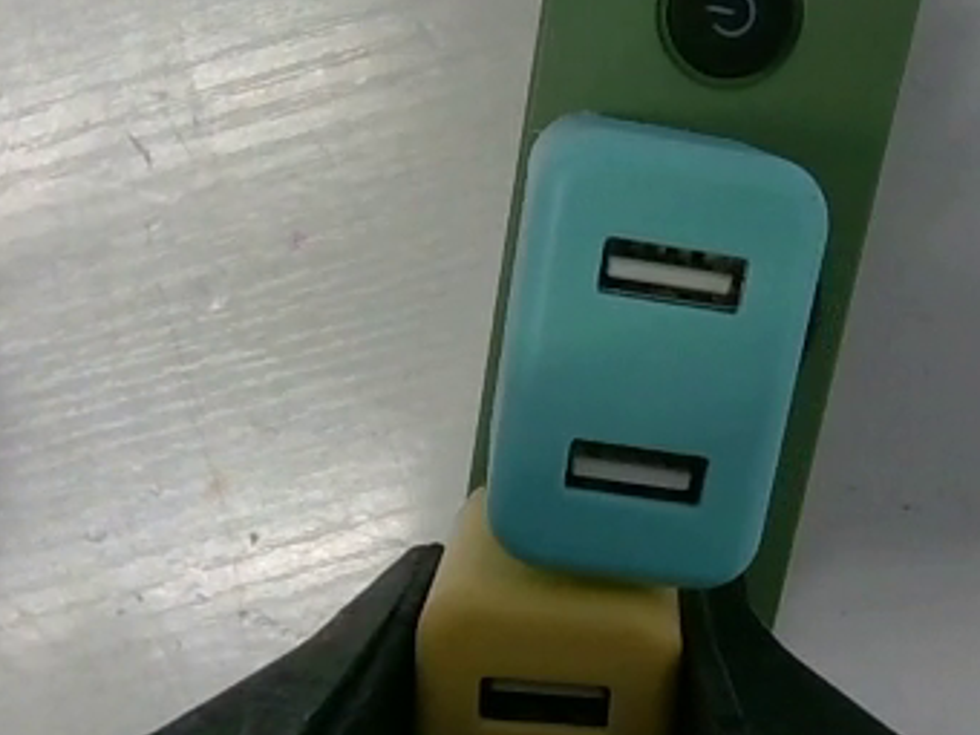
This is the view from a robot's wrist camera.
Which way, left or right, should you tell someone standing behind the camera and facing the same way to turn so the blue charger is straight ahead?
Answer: right
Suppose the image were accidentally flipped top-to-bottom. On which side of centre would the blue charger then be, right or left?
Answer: right
